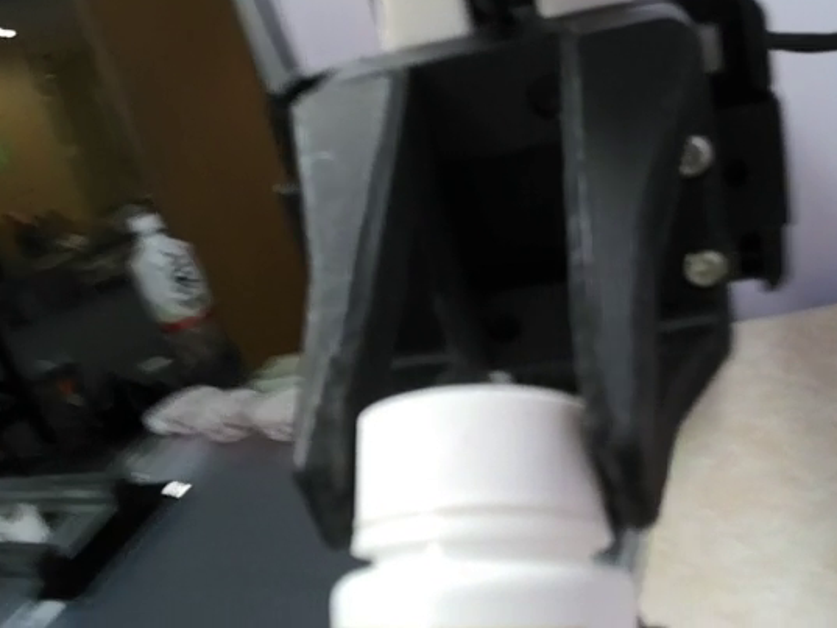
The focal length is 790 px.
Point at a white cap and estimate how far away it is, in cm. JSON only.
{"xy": [477, 448], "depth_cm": 7.8}
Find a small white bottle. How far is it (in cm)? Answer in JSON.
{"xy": [482, 525], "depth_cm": 7.4}
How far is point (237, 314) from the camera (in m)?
1.219
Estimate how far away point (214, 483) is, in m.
0.700
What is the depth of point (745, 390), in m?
0.578
